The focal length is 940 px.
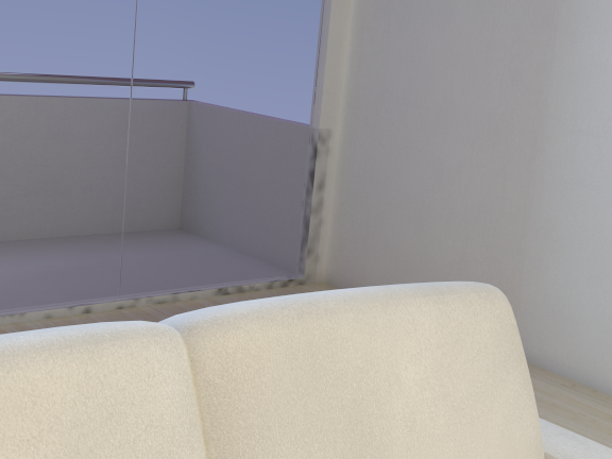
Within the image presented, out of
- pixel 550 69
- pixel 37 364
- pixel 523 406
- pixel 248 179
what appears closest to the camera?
pixel 37 364

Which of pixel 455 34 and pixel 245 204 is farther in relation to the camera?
pixel 245 204

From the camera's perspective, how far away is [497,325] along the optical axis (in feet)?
5.05

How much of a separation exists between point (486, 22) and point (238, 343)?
2.95 meters

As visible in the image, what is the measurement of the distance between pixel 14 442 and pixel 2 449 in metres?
0.01

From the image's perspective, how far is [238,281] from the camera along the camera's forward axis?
4.42 m

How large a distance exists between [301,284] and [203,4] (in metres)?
1.45

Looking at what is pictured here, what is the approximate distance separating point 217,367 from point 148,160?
285 cm

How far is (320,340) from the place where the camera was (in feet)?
4.22

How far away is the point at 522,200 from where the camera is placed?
379 centimetres

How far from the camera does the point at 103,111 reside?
3775 mm

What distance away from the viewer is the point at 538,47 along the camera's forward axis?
12.1ft

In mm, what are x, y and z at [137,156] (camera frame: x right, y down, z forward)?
(-702, -304, 3922)

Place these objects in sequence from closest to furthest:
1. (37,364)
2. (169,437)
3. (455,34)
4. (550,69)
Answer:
(37,364) < (169,437) < (550,69) < (455,34)

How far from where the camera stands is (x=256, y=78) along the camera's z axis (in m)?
4.23

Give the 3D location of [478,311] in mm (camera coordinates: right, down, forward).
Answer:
(278, 132, 1518)

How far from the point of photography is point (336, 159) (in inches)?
182

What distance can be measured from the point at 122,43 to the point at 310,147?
1149 mm

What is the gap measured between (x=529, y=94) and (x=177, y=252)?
64.8 inches

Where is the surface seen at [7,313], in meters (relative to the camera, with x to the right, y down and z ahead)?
(-1.16, 0.33, 3.68)

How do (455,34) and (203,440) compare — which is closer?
(203,440)

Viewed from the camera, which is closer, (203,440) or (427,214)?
(203,440)

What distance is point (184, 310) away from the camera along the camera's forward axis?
13.3 ft
